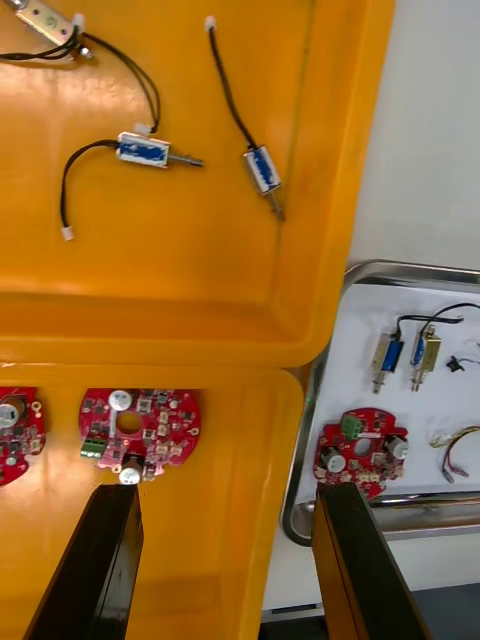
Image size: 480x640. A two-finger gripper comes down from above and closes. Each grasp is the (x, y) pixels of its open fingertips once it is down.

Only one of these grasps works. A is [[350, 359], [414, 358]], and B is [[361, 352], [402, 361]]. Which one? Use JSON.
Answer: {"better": "B", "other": "blocked"}

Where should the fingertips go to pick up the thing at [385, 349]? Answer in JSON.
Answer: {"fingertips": [[363, 357], [400, 361]]}

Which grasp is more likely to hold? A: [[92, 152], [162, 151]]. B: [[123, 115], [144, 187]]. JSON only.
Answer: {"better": "B", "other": "too_narrow"}

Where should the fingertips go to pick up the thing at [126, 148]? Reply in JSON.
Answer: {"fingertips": [[120, 115], [135, 186]]}

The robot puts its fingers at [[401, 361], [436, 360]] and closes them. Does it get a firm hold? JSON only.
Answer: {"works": true}

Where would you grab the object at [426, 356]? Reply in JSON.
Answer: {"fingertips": [[399, 354], [441, 352]]}

